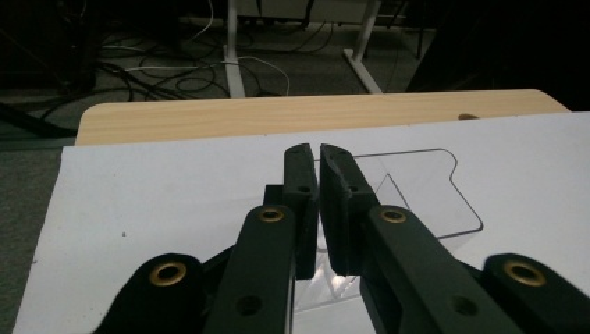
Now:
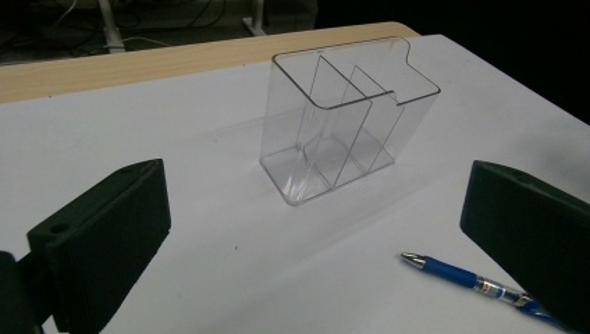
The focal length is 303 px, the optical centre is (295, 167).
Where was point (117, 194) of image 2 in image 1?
on the gripper
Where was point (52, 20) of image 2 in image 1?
[185, 34]
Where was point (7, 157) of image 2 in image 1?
[247, 186]
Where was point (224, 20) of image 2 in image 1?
[326, 49]
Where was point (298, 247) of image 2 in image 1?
hidden
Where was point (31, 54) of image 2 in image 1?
[166, 62]
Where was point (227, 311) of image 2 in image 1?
out of view
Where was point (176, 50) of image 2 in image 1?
[342, 100]
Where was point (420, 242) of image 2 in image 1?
out of view
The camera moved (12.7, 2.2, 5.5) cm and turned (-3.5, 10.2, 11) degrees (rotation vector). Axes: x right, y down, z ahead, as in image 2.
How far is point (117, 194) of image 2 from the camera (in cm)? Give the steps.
Same point in image 1: it moves with the camera, so can't triangulate
Depth by eye ≈ 6.8 cm
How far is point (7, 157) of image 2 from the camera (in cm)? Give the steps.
Same point in image 1: (247, 186)
Lens distortion: small
Without the rotation = (247, 186) rotated by (3.5, -10.2, -11) degrees = (193, 182)
Shift in x = 193 - 7 = 186 px
Pixels from centre = 193 - 295 = -102 px
Depth = (focal length × move right - pixels from centre × move ahead) / shift = (303 × 12.7 - (-102) × 5.5) / 186 = (3848.1 - (-561)) / 186 = 4409.1 / 186 = 23.7 cm
